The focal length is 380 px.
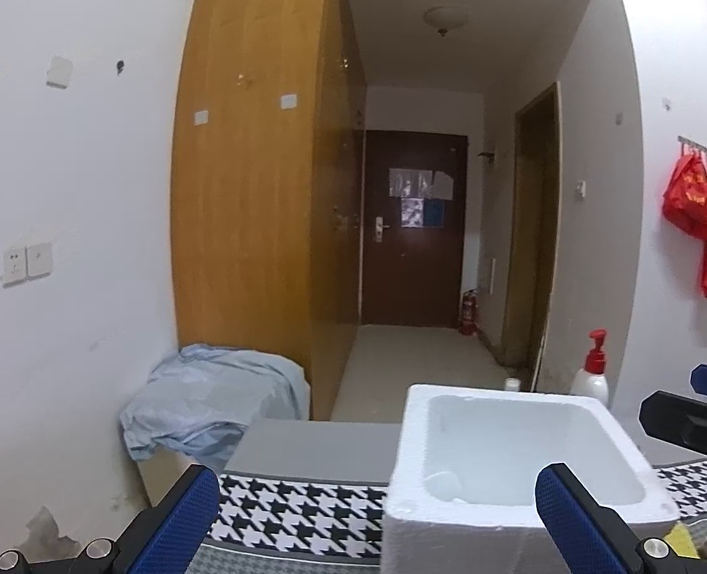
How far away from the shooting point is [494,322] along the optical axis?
309.9 centimetres

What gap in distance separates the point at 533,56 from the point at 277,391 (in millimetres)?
2701

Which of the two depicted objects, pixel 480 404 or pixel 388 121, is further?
pixel 388 121

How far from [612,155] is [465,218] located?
2.43 m

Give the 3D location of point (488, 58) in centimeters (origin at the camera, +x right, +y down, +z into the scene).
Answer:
(105.3, -196.2, 263.0)

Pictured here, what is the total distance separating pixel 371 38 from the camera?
255.0 cm

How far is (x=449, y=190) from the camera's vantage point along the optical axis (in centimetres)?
374.3

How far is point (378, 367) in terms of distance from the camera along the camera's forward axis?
283.2cm

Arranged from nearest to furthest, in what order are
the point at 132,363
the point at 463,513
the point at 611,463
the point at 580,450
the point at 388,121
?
the point at 463,513
the point at 611,463
the point at 580,450
the point at 132,363
the point at 388,121

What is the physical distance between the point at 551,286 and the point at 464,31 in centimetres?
192.0

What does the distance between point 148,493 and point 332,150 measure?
1660mm

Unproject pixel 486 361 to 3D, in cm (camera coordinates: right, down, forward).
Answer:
(108.2, 58.8, 294.6)

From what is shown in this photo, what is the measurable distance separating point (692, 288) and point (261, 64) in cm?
197.1

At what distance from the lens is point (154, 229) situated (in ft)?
4.29

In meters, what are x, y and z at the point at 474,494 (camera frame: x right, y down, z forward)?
(0.115, 0.194, 0.310)

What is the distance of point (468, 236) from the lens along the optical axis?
12.458ft

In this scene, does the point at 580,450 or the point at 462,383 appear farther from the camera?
the point at 462,383

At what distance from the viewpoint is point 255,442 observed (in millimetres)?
505

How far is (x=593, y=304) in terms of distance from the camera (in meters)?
1.53

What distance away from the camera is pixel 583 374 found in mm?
392

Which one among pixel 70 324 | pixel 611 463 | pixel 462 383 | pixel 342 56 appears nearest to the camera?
pixel 611 463

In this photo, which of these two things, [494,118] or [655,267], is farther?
[494,118]

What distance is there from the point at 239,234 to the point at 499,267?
2346 millimetres
